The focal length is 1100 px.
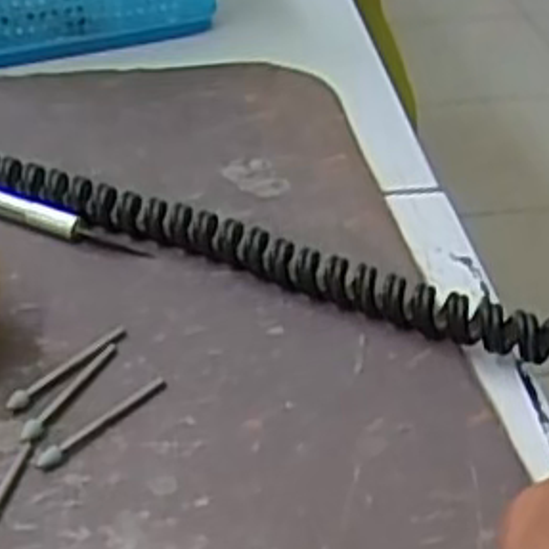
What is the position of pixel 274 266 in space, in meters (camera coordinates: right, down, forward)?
(0.000, -0.002, 0.338)

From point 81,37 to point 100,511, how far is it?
26.9 cm

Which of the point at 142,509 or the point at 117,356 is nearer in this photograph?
the point at 142,509

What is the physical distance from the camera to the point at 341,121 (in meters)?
0.426

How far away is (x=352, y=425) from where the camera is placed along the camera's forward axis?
28.8 cm

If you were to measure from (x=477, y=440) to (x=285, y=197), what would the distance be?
0.427 ft

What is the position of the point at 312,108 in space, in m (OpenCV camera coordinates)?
(0.015, -0.066, 0.434)

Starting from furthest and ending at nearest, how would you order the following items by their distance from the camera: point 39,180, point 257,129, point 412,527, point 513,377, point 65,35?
1. point 65,35
2. point 257,129
3. point 39,180
4. point 513,377
5. point 412,527

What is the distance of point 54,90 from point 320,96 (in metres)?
0.109

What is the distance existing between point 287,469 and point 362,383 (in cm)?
3.8

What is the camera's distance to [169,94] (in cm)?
44.8

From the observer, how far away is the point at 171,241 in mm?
354

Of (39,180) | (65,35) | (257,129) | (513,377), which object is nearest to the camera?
(513,377)

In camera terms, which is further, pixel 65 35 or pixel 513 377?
pixel 65 35

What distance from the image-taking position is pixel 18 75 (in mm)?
458

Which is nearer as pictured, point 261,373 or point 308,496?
point 308,496

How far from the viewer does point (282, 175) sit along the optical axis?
0.395 metres

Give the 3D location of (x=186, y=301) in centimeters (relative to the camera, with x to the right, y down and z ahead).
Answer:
(-2.6, 0.8, 33.1)

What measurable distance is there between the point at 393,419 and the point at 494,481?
3.1cm

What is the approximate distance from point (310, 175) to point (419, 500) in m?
0.154

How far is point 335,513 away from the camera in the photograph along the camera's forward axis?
265 mm

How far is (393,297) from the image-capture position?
1.046 ft

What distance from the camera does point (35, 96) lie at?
1.458 feet
